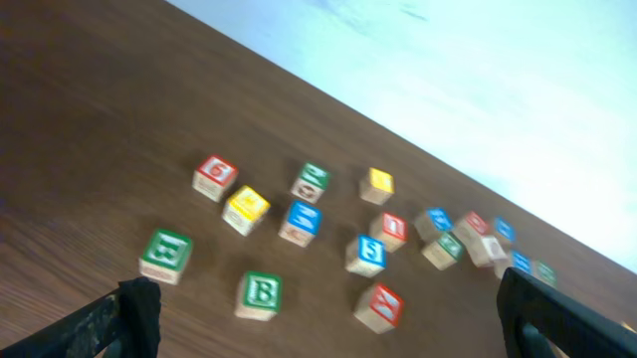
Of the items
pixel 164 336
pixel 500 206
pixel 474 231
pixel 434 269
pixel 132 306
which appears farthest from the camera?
pixel 500 206

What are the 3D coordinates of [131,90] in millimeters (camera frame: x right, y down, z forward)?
(-222, -106, 382)

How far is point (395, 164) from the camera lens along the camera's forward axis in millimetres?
496

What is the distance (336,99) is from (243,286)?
35.9cm

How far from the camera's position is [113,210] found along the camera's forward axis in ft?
0.955

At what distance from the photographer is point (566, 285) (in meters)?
0.486

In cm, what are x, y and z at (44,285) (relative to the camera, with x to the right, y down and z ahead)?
(-20.5, 7.9, 23.9)

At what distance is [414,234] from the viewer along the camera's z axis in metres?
0.424

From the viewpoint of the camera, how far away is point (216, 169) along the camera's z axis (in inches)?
12.79

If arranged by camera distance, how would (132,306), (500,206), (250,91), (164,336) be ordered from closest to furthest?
1. (132,306)
2. (164,336)
3. (250,91)
4. (500,206)

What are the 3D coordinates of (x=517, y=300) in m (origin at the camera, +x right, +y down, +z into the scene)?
(0.051, 0.031, 0.082)

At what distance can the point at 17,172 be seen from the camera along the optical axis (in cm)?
27.8

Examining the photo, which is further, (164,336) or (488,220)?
(488,220)

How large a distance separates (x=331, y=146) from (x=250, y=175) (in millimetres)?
138

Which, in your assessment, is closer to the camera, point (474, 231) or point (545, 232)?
point (474, 231)

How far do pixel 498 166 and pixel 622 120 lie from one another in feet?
0.526

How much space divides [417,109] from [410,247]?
221 millimetres

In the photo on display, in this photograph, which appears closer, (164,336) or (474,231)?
(164,336)

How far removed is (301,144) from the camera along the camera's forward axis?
17.32 inches

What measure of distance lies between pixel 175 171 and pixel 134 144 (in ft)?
0.172

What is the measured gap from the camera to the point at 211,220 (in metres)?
0.323

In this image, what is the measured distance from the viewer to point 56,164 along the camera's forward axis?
295 mm

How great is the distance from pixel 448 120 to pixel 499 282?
9.64 inches
